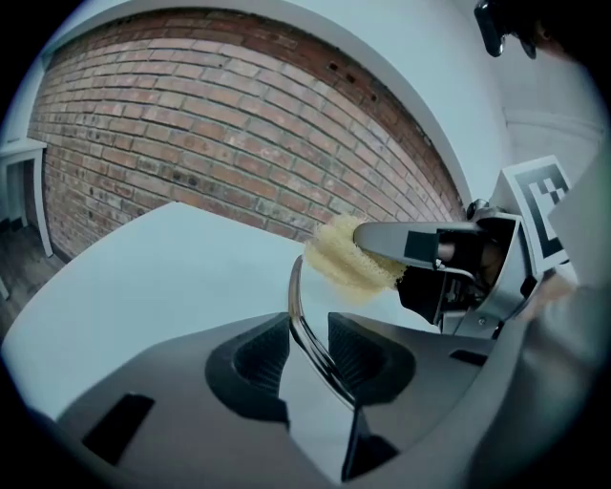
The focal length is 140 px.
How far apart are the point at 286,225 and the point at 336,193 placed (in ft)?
0.739

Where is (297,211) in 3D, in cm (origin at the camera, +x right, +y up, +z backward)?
(-3.6, 11.5, -51.8)

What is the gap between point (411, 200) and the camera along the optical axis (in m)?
0.638

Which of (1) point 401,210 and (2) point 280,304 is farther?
(1) point 401,210

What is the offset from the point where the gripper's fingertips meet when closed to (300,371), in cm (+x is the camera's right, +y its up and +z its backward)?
(-1.5, -8.2, -1.3)

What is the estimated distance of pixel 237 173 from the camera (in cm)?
40.9

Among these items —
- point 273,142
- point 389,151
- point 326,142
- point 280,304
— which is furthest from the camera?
point 389,151

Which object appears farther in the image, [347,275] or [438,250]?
[347,275]

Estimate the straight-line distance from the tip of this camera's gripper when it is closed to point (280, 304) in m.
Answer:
0.108

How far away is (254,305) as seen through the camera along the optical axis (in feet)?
0.578

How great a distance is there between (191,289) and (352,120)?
647mm

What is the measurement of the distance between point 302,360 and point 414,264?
15.3 centimetres

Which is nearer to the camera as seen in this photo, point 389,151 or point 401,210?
point 389,151

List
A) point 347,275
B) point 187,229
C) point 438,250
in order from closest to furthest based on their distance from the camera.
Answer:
point 438,250 < point 347,275 < point 187,229

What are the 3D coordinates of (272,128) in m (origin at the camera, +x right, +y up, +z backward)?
(-0.109, 0.360, -0.376)

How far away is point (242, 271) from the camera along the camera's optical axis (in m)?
0.220

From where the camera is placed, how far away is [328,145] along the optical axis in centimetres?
44.3

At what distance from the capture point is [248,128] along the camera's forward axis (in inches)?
14.09

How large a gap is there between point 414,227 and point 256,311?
191mm

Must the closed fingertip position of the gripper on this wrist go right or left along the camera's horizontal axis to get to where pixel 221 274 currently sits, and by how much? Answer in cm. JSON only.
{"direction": "left", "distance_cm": 13.4}

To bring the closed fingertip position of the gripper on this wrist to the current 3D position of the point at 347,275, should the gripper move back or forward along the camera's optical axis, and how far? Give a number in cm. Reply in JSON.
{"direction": "forward", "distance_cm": 3.3}

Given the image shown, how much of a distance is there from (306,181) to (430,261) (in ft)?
1.538

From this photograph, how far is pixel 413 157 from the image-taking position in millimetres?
535

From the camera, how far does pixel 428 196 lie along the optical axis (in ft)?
2.164

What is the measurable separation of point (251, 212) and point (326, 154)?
13.09 inches

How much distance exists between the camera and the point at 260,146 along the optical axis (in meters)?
0.393

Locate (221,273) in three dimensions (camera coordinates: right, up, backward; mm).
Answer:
(-126, -45, -192)
